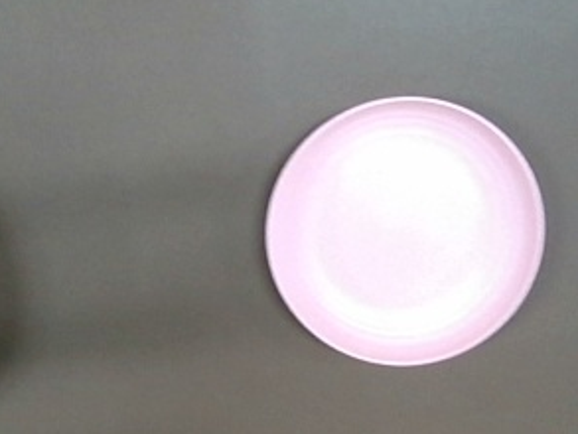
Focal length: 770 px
> Estimate how far the spot at <393, 334> lies from the spot at <225, 231> in the physical scene. No need to be exact.
6 inches.
> Give me the depth of the spot at <72, 28>. No need to be exact.
21 inches.
> Camera distance of the spot at <176, 52>? No need to be exact.
21 inches.
> How far away does the spot at <393, 334> sit from the point where this was shot? No need to be exact.
23 inches.
> how far away is the spot at <407, 129> from the spot at <72, 28>
No need to be exact.
10 inches.
> Find the depth of the spot at <225, 231>. No need to be exact.
22 inches.
> What's the distance from my viewpoint to the spot at <492, 324>? No need to be exact.
22 inches.
